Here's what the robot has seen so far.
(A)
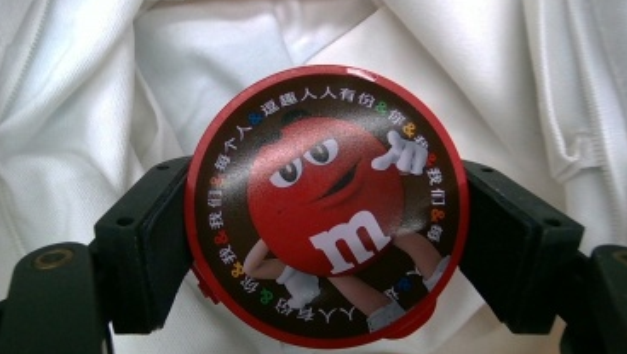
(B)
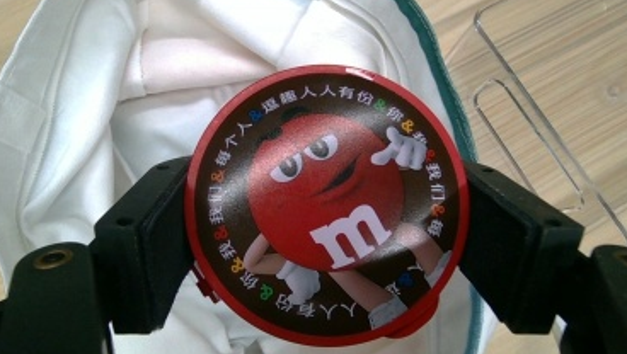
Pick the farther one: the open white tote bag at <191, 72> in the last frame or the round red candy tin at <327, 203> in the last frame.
the open white tote bag

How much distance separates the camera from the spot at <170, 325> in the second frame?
176 mm

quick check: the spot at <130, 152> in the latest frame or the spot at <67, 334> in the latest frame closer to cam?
the spot at <67, 334> in the latest frame

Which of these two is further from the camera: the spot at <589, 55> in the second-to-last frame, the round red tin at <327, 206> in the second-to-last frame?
the spot at <589, 55> in the second-to-last frame

